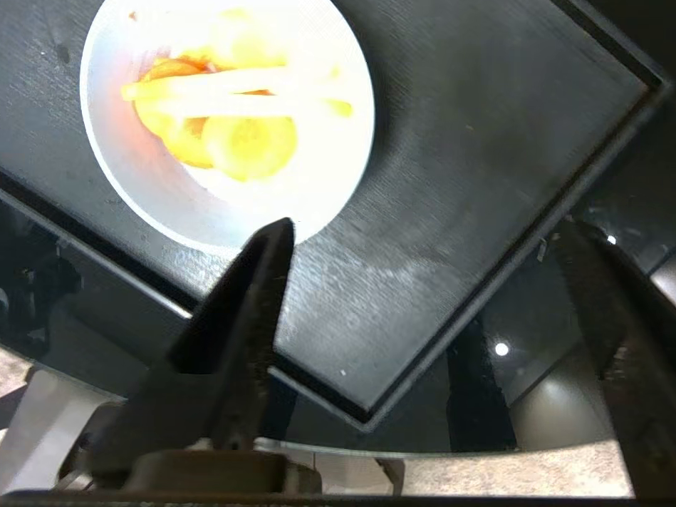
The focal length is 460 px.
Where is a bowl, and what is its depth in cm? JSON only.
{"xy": [207, 210], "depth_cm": 22.9}
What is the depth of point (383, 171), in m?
0.244
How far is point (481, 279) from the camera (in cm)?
25.8
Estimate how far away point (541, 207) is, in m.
0.246
